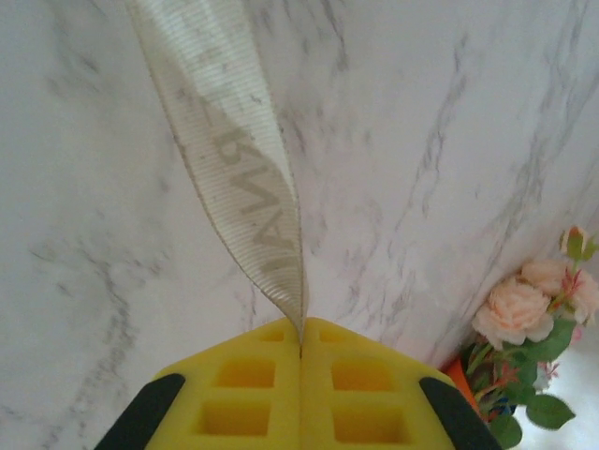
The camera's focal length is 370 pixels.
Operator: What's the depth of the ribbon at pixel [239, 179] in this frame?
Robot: About 8.9 cm.
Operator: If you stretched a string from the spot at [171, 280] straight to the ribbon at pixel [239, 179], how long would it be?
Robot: About 6.7 cm.
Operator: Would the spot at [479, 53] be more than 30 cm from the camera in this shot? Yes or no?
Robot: No.
